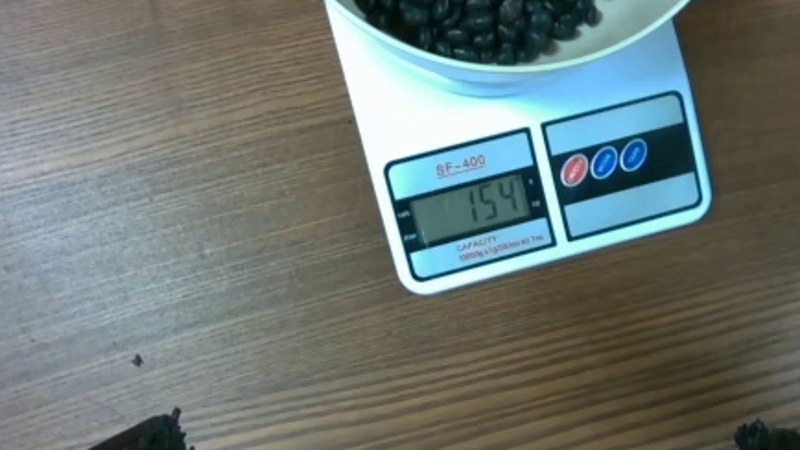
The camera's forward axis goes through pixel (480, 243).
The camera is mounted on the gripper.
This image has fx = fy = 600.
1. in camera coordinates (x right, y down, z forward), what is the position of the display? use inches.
(-0.4, -0.5, 10.6)
